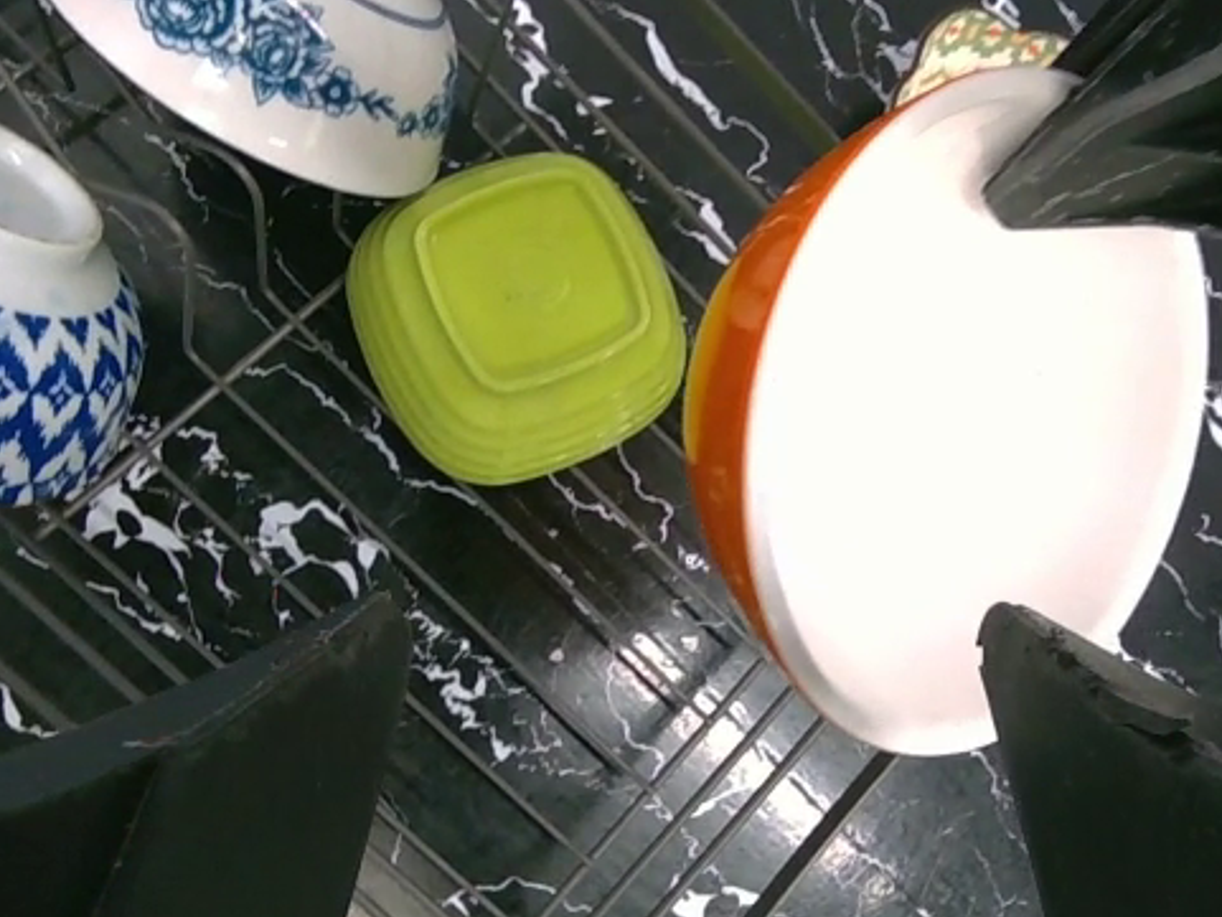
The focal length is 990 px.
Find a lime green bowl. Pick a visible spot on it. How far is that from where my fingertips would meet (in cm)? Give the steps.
Where the fingertips would meet: pixel (697, 615), depth ≈ 14.9 cm
Lime green bowl: pixel (517, 323), depth ≈ 29.0 cm
Ahead = object depth − fingertip depth = 29.0 − 14.9 = 14.1 cm
Right of the fingertips ≈ -5.5 cm
Down from the fingertips ≈ -6.7 cm
Total distance = √(ahead² + right² + down²) = √(14.1² + (-5.5)² + (-6.7)²) = 16.6 cm
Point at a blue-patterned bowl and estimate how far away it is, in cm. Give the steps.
Pixel: (13, 306)
Edges: (17, 138), (17, 504)
Span in the image = 504 − 138 = 366 px
Real span ≈ 9.3 cm
Distance = focal length × real span / span in the image = 990 × 9.3 / 366 = 25.2 cm
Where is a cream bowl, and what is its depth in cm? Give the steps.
Pixel: (268, 6)
Edges: (77, 33), (450, 33)
Span in the image = 450 − 77 = 373 px
Real span ≈ 9.2 cm
Distance = focal length × real span / span in the image = 990 × 9.2 / 373 = 24.4 cm
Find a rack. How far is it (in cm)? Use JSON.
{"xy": [613, 793], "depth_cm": 35.0}
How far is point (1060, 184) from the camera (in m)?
0.173
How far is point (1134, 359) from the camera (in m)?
0.200
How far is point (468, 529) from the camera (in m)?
0.346
